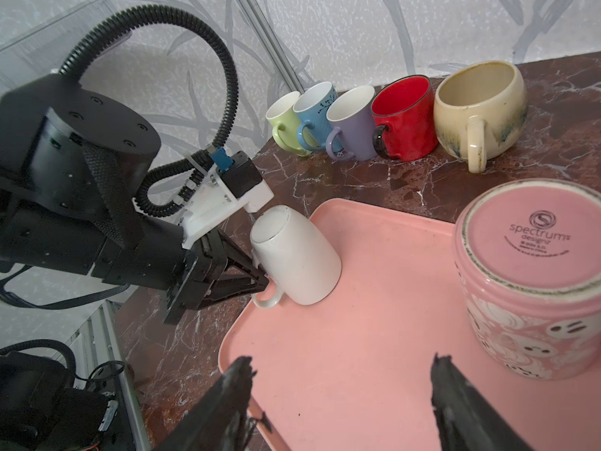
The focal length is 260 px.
Question: If someone pokes the right side of the pink mug at [542, 286] from the camera's perspective, does it slide closer or farther with respect to the white mug at [297, 262]?
Answer: closer

Question: If this photo were rotated a quarter turn counterclockwise, would the pink mug at [542, 286] end up above or below the handle?
Answer: above

Question: If a background remover erased everything farther away than the nearer of the handle and the pink mug at [542, 286], would the handle survive?
Answer: no

